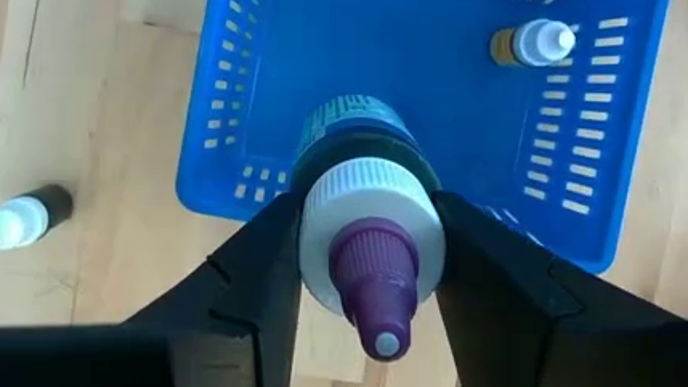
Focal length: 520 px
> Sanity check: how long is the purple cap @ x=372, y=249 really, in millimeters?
Roughly 23 millimeters.
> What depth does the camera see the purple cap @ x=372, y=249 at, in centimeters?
Roughly 8.4 centimeters.
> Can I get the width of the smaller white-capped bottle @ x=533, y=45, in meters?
Roughly 0.016 meters.
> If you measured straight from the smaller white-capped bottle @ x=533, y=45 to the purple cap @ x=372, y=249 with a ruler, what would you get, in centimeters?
Roughly 13.9 centimeters.
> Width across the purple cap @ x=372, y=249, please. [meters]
Roughly 0.012 meters.
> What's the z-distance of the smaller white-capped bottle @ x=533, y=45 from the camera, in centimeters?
Roughly 19.3 centimeters.
